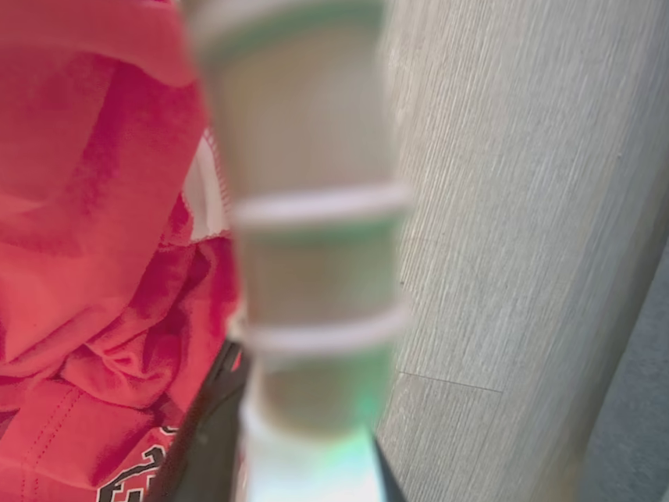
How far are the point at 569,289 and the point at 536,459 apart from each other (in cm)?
11.0

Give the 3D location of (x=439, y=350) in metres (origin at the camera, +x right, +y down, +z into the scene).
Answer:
(0.062, 0.061, 0.246)

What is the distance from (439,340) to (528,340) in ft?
0.16

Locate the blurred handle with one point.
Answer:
[311,251]

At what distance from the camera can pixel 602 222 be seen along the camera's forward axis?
236 mm

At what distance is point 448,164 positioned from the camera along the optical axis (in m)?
0.23

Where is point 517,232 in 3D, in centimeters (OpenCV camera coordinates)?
(10.1, -1.0, 23.6)

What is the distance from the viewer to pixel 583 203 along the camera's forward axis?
23.5 centimetres

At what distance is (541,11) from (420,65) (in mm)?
66

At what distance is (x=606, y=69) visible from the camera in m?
0.23

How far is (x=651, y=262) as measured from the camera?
241 millimetres

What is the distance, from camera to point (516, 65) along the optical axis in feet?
0.73

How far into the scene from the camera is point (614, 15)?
22.1cm

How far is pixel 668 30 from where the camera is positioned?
0.731 feet

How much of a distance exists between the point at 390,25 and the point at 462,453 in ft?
0.85
